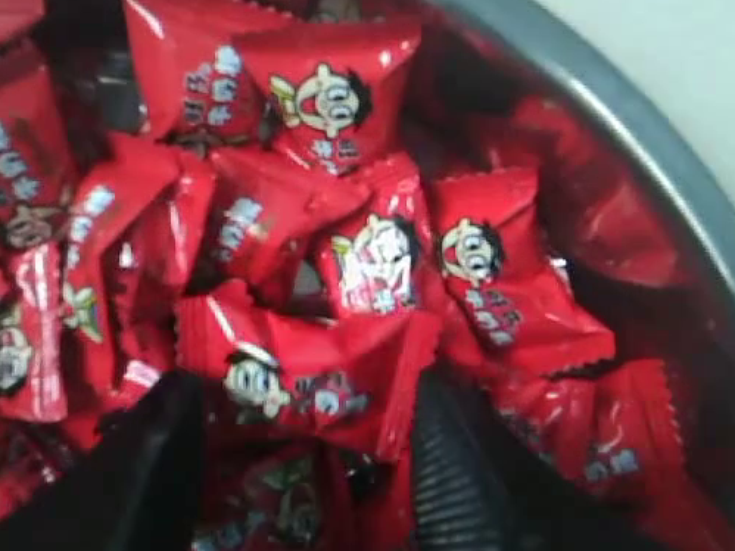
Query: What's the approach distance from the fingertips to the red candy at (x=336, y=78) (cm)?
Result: 1.3cm
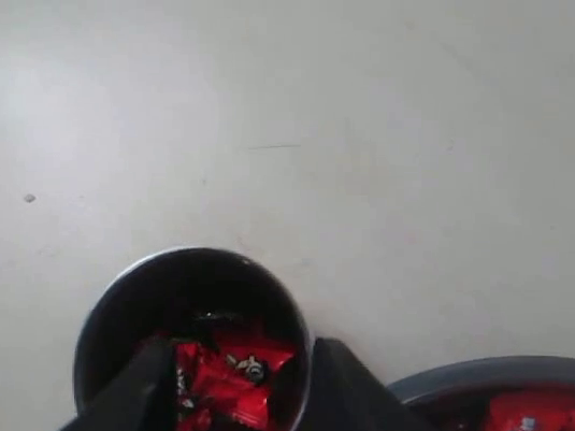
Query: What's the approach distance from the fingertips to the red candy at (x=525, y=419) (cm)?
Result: 4.3cm
